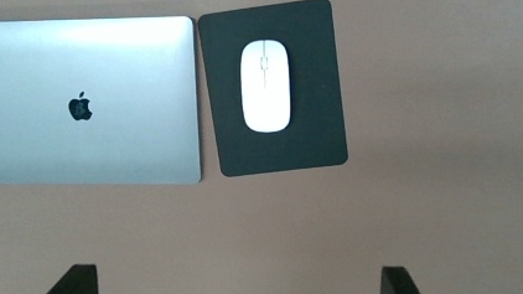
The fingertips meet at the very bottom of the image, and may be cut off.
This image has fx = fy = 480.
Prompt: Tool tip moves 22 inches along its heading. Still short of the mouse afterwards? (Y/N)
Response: N.

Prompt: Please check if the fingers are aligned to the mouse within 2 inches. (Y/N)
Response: N.

